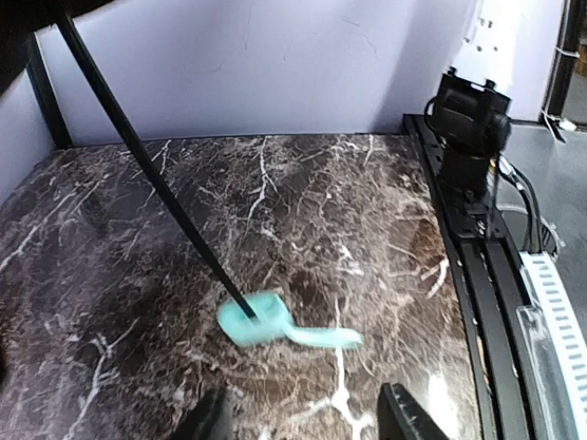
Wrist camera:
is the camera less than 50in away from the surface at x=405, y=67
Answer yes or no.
yes
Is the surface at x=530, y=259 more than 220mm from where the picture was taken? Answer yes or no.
yes
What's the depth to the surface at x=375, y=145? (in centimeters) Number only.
53.6
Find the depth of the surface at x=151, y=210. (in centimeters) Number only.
45.7
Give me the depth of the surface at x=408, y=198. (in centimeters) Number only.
43.5
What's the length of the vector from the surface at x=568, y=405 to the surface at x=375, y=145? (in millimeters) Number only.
434
